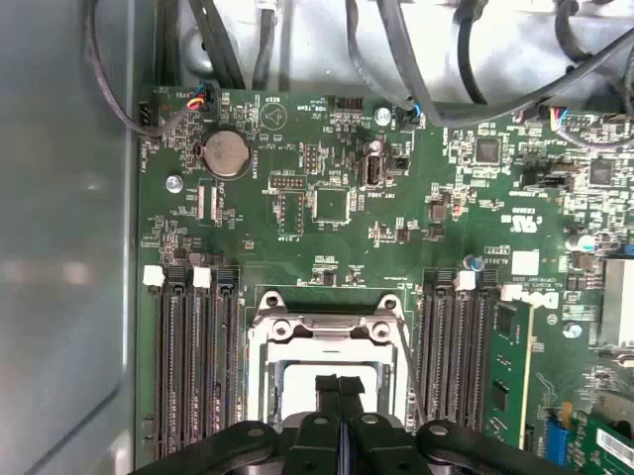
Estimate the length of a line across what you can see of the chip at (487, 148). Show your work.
Actual size ≈ 1.2 cm
Opposite edges: (487, 139), (487, 163)
Apparent size = 163 - 139 = 24 px
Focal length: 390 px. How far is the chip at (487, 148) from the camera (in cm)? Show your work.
Depth = focal length * actual size / apparent size = 390 * 1.2 / 24 = 19.5 cm
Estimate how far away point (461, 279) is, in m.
0.172
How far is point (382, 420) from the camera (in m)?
0.113
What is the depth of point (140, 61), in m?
0.178
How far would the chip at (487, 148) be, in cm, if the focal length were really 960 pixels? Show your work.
Depth = focal length * actual size / apparent size = 960 * 1.2 / 24 = 48.0 cm
